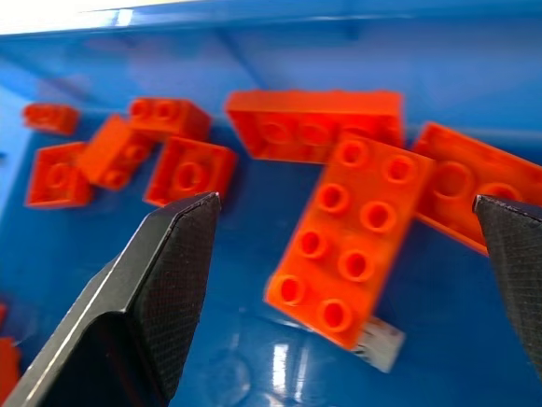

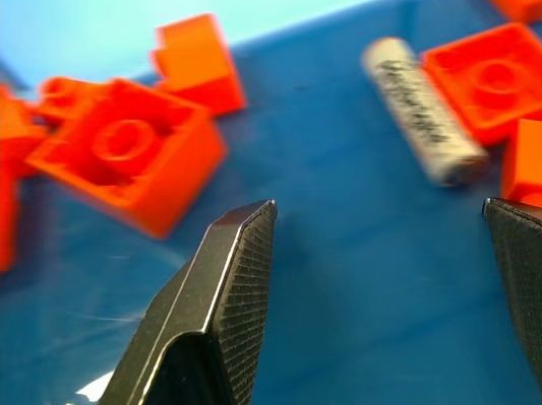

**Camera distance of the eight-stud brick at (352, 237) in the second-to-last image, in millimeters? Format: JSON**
{"result_mm": 116}

